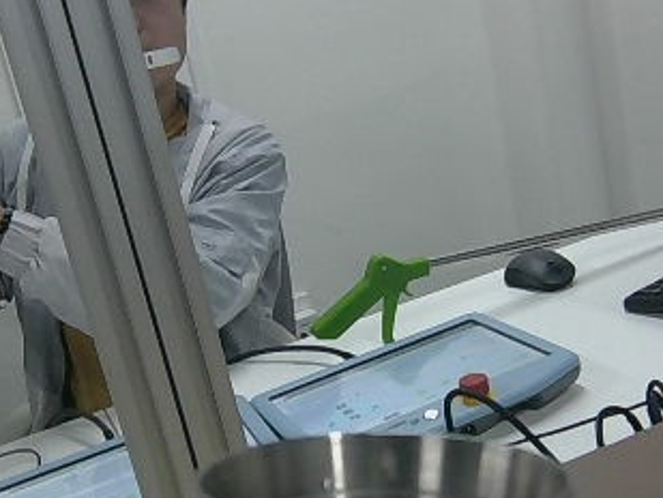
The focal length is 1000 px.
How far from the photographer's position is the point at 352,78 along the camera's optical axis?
2647 millimetres

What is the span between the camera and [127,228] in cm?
50.4

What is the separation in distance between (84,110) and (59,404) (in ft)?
3.398

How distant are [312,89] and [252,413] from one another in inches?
66.19

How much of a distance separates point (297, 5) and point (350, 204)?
535 mm

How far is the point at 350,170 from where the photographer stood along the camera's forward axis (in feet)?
8.822

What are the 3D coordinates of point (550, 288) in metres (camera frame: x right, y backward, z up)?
(0.281, -1.290, -0.052)

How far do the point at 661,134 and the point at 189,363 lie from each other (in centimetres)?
205.7

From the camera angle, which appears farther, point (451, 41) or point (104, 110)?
point (451, 41)

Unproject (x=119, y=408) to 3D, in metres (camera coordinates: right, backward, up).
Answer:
(-0.111, -0.517, -0.084)

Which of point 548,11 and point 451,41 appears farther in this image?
point 451,41

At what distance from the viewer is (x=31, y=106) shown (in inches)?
18.93

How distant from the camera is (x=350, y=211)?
8.886 ft

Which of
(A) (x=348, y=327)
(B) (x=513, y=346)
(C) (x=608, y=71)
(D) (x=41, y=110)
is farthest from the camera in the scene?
(C) (x=608, y=71)

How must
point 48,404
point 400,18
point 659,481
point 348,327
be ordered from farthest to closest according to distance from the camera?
point 400,18 > point 48,404 > point 348,327 > point 659,481

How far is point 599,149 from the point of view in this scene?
101.46 inches

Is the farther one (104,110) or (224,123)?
(224,123)

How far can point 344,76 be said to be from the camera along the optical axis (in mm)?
2636

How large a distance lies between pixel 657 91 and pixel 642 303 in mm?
1331

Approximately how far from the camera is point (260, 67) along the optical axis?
8.378 feet

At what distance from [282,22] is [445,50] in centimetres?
46.4

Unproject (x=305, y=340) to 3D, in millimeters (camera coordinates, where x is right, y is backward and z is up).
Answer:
(-33, -1286, -118)

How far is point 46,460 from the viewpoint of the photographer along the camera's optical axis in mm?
1103
